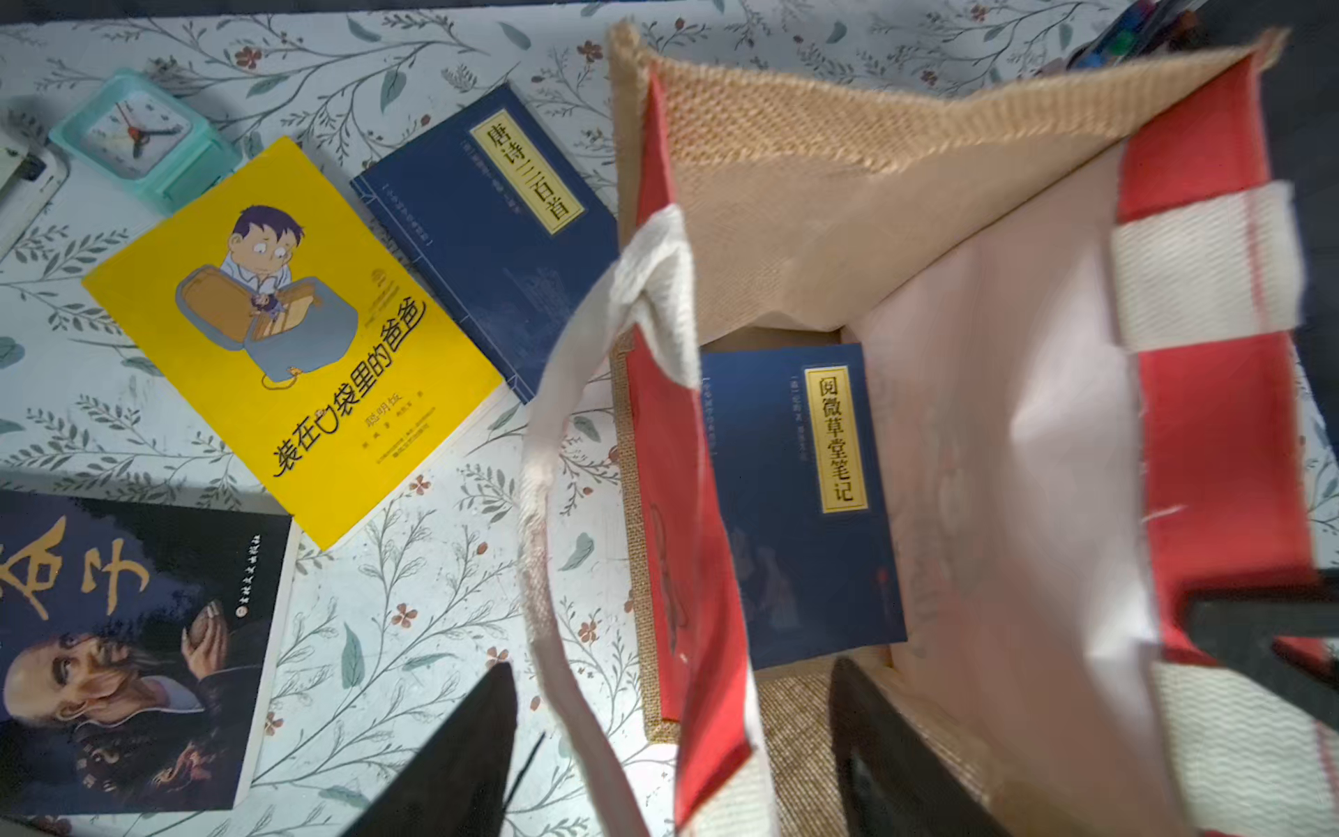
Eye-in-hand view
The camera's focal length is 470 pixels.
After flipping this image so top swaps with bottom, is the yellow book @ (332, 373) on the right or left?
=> left
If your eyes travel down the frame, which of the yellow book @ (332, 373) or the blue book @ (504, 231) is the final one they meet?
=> the yellow book
